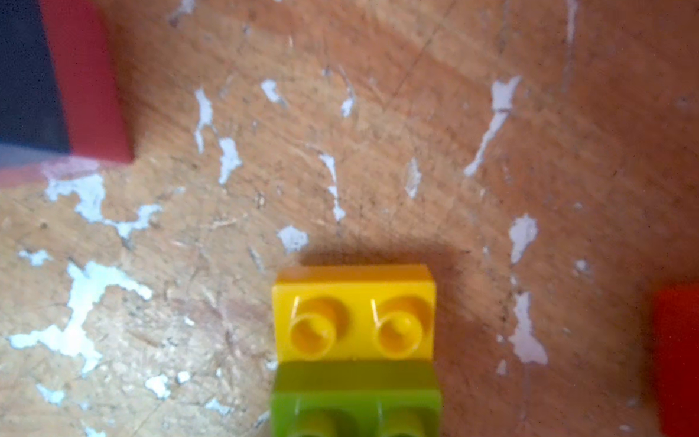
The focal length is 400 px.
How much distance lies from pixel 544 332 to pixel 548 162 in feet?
0.116

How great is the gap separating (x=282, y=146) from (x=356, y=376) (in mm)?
47

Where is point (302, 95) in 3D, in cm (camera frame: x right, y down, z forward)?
(-1.0, -2.4, 8.7)

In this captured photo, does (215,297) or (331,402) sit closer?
(331,402)

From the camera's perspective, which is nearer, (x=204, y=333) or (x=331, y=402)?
(x=331, y=402)

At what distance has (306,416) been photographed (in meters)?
0.067

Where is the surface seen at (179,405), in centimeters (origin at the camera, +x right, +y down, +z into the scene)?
(-4.0, 4.1, 9.0)

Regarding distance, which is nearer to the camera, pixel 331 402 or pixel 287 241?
pixel 331 402

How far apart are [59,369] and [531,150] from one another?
0.116m

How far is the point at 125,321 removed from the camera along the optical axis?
8.9 cm

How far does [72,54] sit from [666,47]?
4.57 inches

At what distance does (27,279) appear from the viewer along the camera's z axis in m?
0.089

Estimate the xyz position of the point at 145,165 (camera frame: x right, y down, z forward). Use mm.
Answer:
(-44, -10, 88)

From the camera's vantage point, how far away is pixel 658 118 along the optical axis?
0.086 m

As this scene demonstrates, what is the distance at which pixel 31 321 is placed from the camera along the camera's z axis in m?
0.089

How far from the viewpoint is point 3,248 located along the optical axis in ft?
0.291

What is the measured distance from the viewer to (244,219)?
0.088m

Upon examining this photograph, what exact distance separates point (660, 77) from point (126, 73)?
0.112 meters

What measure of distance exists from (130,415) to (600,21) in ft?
0.430

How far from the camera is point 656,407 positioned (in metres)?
0.089

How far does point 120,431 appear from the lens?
9.0cm
